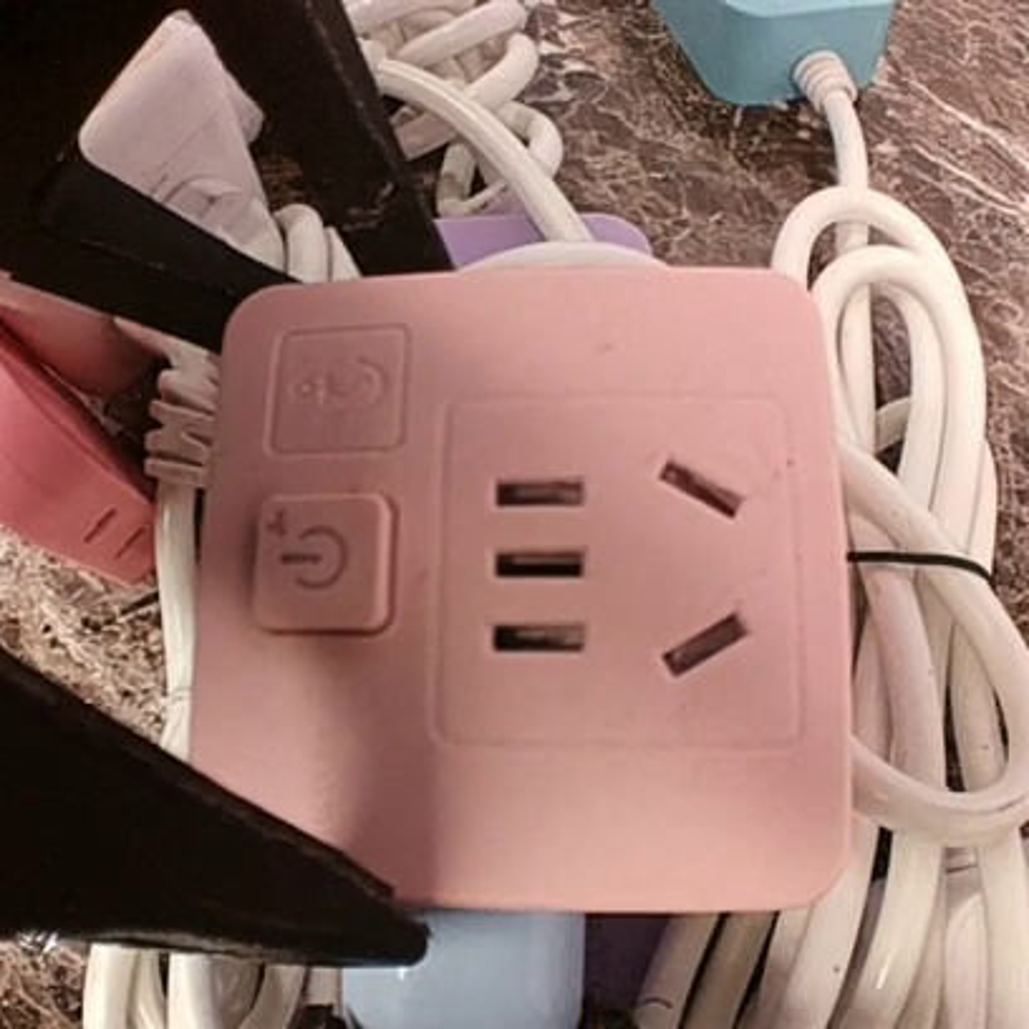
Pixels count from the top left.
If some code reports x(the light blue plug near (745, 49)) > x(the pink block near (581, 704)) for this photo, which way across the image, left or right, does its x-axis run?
right
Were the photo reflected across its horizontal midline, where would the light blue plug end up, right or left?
right
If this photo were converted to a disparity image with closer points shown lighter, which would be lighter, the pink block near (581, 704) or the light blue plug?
the pink block
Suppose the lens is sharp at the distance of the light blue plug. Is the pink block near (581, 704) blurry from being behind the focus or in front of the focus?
in front of the focus
